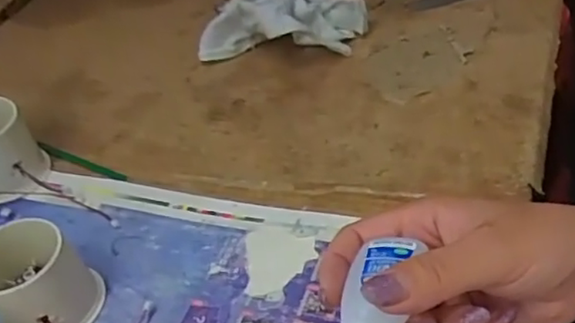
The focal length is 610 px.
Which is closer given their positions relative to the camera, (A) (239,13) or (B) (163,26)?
(A) (239,13)

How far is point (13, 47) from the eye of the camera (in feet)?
1.96

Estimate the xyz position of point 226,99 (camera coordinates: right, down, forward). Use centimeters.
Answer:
(-4.6, -4.7, 48.9)

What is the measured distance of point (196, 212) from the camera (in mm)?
404

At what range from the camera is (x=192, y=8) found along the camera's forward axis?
0.61 metres

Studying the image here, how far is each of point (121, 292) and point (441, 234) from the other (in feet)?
0.65

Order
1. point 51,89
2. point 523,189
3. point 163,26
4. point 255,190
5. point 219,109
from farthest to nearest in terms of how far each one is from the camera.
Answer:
point 163,26
point 51,89
point 219,109
point 255,190
point 523,189

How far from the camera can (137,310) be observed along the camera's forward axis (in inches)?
13.79

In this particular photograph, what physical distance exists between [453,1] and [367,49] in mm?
101

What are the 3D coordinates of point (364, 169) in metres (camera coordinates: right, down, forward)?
(0.051, 0.005, 0.402)

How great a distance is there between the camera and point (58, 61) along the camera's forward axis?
0.56 meters

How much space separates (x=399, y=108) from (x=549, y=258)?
0.722ft

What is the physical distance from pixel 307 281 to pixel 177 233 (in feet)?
0.31

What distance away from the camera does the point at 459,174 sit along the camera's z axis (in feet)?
1.25

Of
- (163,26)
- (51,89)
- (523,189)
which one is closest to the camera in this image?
(523,189)

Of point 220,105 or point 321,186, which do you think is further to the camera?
point 220,105

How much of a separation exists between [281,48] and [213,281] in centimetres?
23.8

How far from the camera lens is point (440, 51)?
487 mm

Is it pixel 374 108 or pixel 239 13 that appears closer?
pixel 374 108

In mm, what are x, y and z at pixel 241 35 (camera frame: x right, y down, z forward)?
(-37, -104, 523)

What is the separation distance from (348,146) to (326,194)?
0.05 metres

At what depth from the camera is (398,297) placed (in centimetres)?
22.5

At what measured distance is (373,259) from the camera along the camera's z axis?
262 mm
